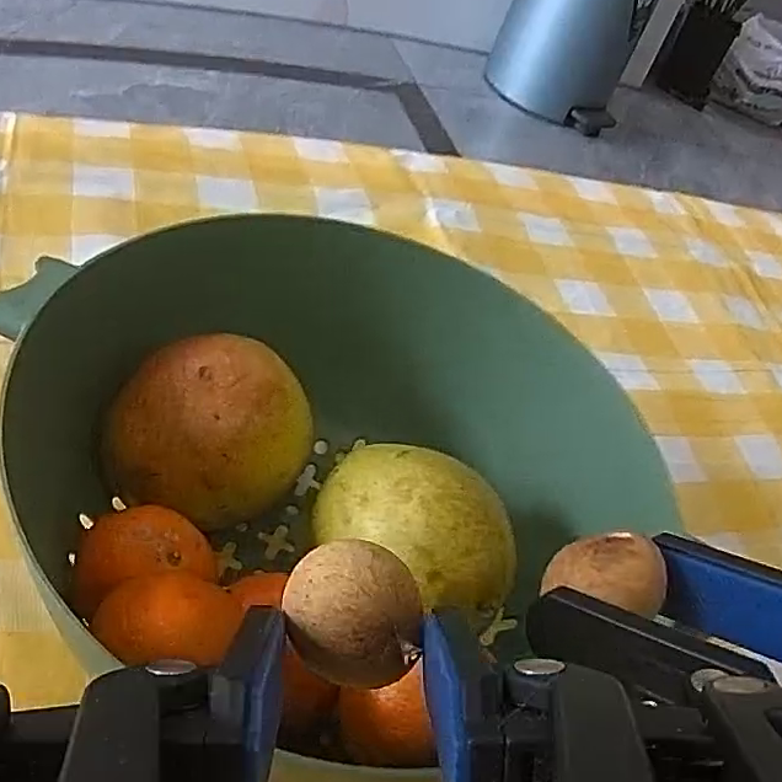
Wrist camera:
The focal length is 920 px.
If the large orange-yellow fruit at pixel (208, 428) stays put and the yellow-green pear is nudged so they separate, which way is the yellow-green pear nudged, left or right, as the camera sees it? right
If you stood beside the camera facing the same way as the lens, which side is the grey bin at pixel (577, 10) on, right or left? right
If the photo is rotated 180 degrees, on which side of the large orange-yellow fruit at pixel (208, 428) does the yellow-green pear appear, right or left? left
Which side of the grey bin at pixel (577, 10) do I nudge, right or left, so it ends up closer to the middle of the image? right
